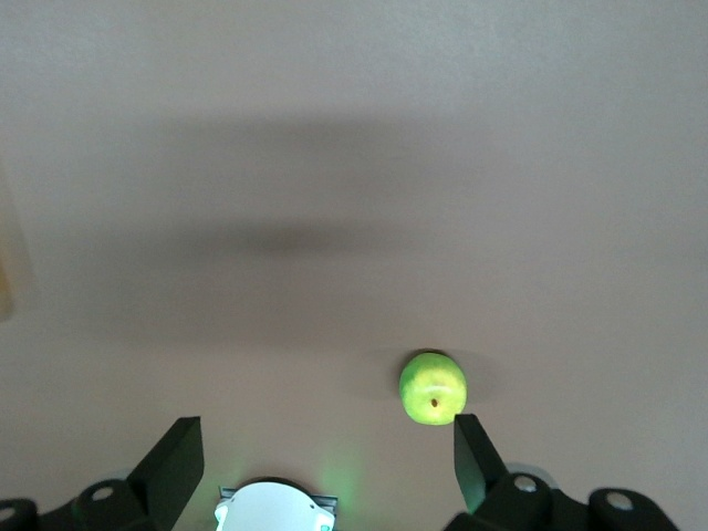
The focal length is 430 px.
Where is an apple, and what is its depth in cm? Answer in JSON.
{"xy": [434, 384], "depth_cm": 48.3}
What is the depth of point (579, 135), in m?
0.42
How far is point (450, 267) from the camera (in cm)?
48.6
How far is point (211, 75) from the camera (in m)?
0.42
